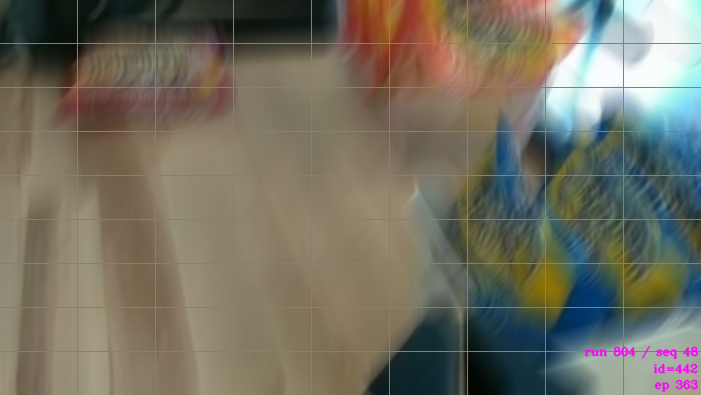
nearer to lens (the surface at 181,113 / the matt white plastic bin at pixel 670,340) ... the matt white plastic bin at pixel 670,340
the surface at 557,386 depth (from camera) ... 2.8 inches
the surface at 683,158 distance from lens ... 12.8 inches
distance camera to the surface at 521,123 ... 19.3 inches
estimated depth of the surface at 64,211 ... 17.1 inches
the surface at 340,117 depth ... 22.1 inches
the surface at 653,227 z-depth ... 11.3 inches
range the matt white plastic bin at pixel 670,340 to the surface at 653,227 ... 2.3 inches
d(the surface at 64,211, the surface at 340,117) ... 9.6 inches
